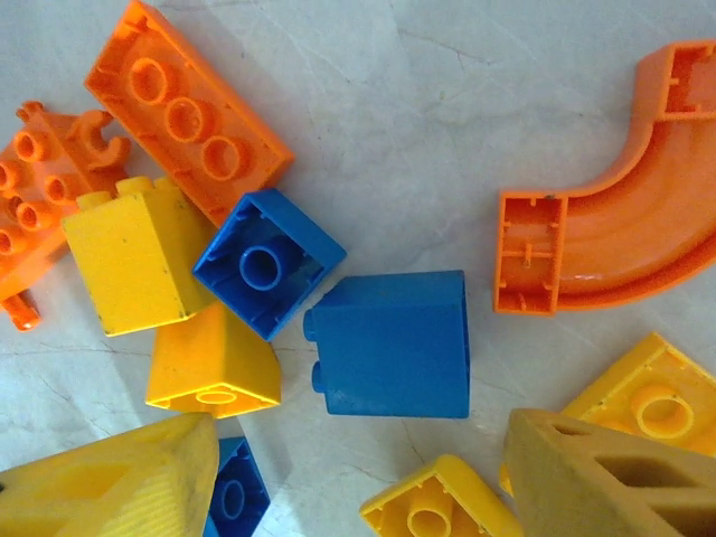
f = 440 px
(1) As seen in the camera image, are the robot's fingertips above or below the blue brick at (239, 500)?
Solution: above
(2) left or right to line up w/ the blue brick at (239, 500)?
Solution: left
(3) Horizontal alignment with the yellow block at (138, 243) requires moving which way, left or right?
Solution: left
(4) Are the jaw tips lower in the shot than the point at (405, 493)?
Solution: no
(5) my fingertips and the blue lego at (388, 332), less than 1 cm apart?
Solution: no
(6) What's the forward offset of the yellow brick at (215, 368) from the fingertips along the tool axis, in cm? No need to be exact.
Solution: 4
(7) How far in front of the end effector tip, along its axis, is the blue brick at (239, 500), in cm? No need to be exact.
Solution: 4
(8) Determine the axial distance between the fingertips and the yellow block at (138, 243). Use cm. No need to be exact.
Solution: 5
